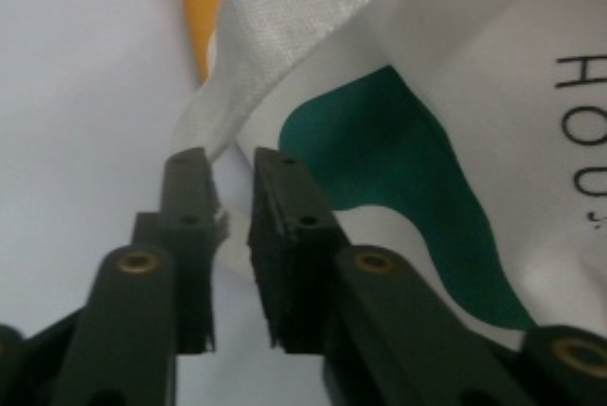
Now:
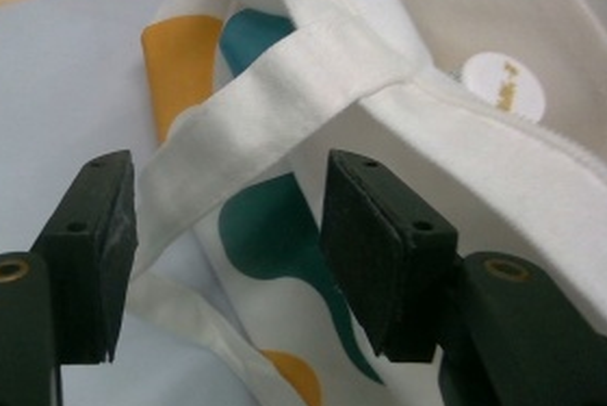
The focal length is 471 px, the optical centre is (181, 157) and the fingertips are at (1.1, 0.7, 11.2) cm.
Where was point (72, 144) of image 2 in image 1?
[92, 70]
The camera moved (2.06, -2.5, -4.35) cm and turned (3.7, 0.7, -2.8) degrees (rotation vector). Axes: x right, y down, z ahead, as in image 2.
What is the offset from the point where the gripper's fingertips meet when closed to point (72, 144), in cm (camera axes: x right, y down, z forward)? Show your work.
Same point in image 1: (92, 70)
Lens distortion: small
Without the rotation = (92, 70) rotated by (-3.7, -0.7, 2.8) degrees = (91, 97)
Disparity in y = 97 − 144 = -47 px
Pixels from centre = 97 − 157 = -60 px
Depth = (focal length × move down − pixels from centre × move ahead) ÷ disparity = (471 × (-2.5) − (-60) × (-4.35)) ÷ (-47) = (-1177.5 − 261) ÷ (-47) = -1438.5 ÷ (-47) = 30.6 cm
Right of the camera = (x − centre x) × depth ÷ focal length = (72 − 181) × 30.6 ÷ 471 = -7.1 cm
Down from the camera = (y − centre y) × depth ÷ focal length = (144 − 157) × 30.6 ÷ 471 = -0.8 cm
Offset = (right, down, depth) − fingertips = (-7.1, -0.8, 30.6) − (1.1, 0.7, 11.2) = (-8.2, -1.5, 19.4) cm
Between the fingers? no
